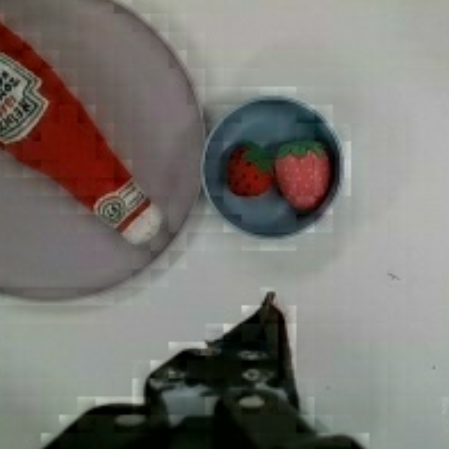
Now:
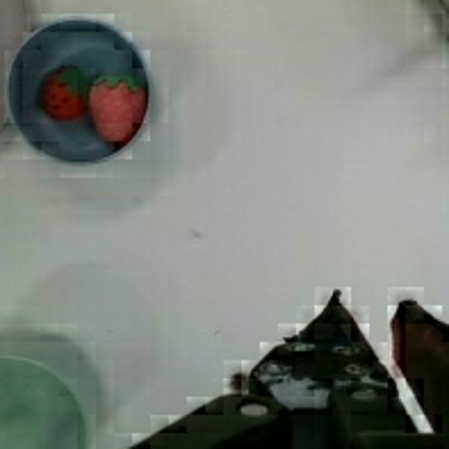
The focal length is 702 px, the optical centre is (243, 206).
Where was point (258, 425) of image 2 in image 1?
on the gripper
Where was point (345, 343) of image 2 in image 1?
on the gripper
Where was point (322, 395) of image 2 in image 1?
on the gripper
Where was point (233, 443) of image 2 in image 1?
on the gripper
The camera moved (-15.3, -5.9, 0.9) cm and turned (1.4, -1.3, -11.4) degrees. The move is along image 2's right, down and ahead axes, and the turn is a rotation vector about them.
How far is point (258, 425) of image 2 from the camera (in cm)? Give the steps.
Match in image 1: it moves with the camera, so can't triangulate
Depth ≈ 10.3 cm
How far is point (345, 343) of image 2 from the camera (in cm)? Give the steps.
Match in image 1: it moves with the camera, so can't triangulate
Depth ≈ 14.2 cm
